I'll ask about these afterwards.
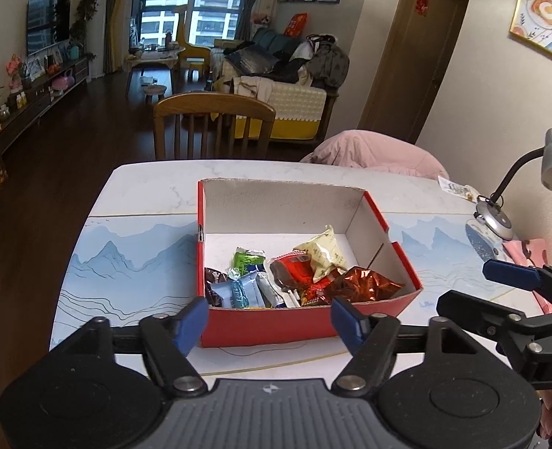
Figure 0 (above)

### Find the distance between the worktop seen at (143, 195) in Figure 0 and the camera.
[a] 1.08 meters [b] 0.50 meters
[b] 0.50 meters

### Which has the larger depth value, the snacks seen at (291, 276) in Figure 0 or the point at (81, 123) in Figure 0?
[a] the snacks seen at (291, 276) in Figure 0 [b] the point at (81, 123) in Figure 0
[b] the point at (81, 123) in Figure 0

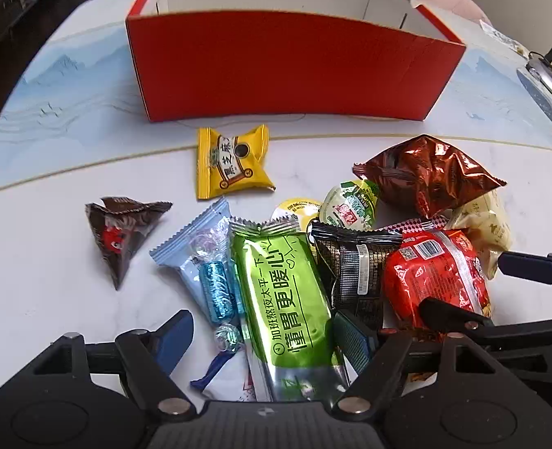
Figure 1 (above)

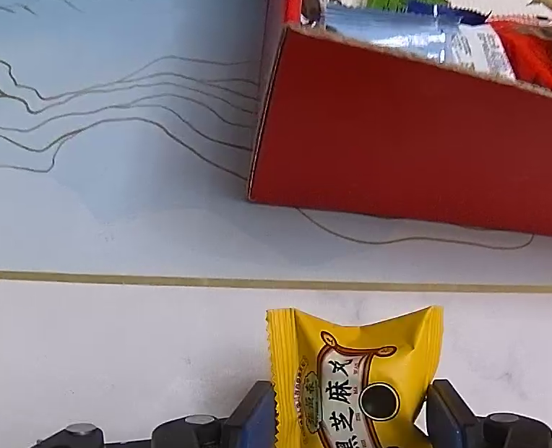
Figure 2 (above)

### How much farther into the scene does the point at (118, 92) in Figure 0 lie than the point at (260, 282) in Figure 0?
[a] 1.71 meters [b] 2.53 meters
[b] 2.53 meters

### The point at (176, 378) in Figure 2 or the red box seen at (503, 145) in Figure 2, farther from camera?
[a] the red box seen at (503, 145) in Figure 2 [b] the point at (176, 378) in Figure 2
[b] the point at (176, 378) in Figure 2

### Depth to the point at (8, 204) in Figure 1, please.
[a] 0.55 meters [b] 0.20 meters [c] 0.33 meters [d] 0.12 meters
[b] 0.20 meters

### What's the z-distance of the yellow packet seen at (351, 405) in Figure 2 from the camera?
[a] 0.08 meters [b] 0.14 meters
[b] 0.14 meters

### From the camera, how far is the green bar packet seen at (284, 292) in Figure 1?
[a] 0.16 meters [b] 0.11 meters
[a] 0.16 meters

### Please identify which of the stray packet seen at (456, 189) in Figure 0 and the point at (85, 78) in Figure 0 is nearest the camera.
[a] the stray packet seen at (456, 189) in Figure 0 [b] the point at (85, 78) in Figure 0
[a] the stray packet seen at (456, 189) in Figure 0

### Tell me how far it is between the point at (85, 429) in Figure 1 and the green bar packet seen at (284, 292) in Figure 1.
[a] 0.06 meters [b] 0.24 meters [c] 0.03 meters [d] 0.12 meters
[d] 0.12 meters

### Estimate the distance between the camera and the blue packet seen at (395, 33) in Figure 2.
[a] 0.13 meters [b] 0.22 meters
[b] 0.22 meters

